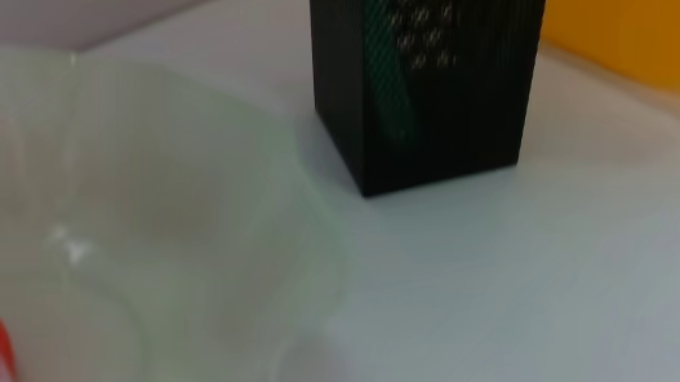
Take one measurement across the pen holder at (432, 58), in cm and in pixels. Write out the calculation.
True size ≈ 9.2 cm
Edges: (312, 50), (536, 50)
Size in the image = 536 − 312 = 224 px
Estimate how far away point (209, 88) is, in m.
0.27
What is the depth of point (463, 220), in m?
0.31
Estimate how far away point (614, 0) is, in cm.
36.2
